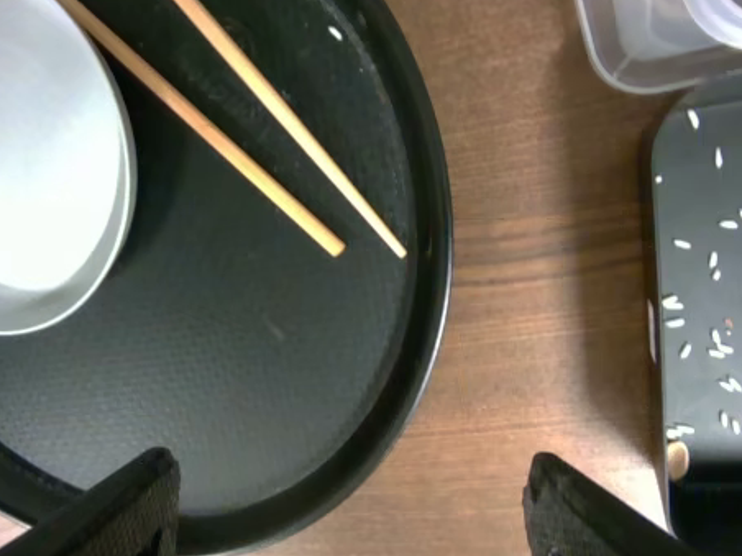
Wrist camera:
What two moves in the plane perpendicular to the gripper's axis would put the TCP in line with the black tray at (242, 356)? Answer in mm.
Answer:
Move 56 mm to the left and 77 mm down.
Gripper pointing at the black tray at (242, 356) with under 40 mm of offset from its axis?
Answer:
no
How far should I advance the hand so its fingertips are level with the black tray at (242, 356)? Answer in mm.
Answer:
Looks like 162 mm.
